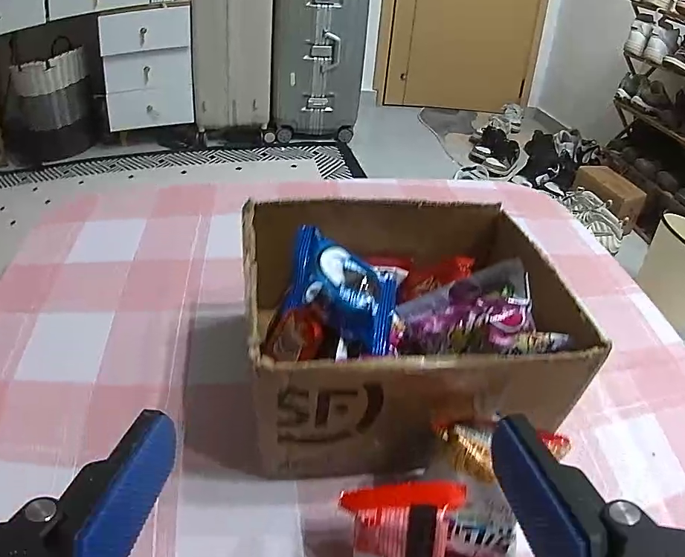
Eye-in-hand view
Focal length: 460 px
Question: Is the camera closer to the spot at pixel (49,139) than to the spot at pixel (377,120)? Return a boolean.
Answer: true

Question: The spot at pixel (533,67) and the spot at pixel (120,46): which of them is farther from the lens?
Answer: the spot at pixel (533,67)

Question: How far is the spot at pixel (0,161) from me, looking through this camera? A rough figure will do.
Answer: 1.7 m

Question: What is the direct line distance between the spot at pixel (377,120) and the spot at pixel (120,46)? A rough figure will do.
Answer: 1.4 m

Question: Roughly how far is the spot at pixel (601,205) from the spot at pixel (320,46) in the actual scene? A rough figure will do.
Answer: 1.3 m

